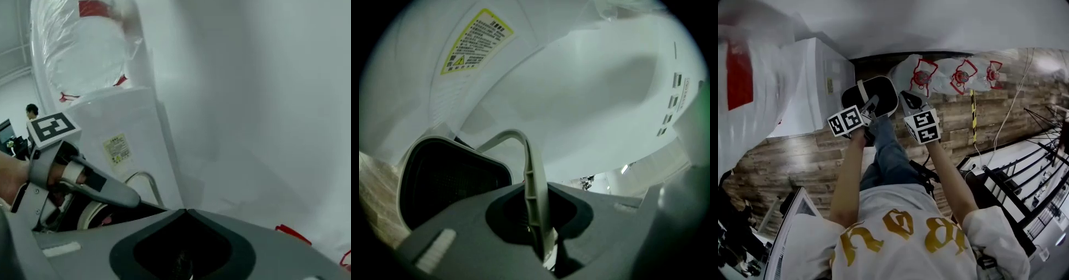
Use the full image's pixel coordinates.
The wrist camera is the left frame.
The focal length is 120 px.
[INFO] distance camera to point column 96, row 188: 12.1 cm
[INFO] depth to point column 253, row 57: 17.9 cm
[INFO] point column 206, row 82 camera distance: 26.0 cm
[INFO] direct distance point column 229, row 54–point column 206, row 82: 7.8 cm
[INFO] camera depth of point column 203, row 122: 31.2 cm
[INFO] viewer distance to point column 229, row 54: 20.3 cm
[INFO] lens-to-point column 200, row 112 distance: 30.5 cm
